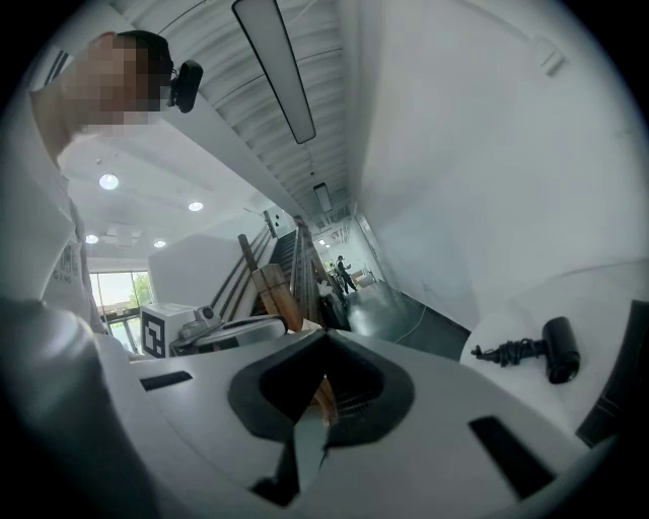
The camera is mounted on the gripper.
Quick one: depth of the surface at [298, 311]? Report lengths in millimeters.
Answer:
About 977mm
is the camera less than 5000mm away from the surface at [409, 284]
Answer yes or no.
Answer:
Yes
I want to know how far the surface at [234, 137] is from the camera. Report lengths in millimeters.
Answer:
About 960mm
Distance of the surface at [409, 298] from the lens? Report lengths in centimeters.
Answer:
About 240.6cm
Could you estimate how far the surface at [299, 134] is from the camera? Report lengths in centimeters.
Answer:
About 106.9cm
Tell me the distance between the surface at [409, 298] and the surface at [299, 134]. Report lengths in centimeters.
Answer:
About 274.7cm
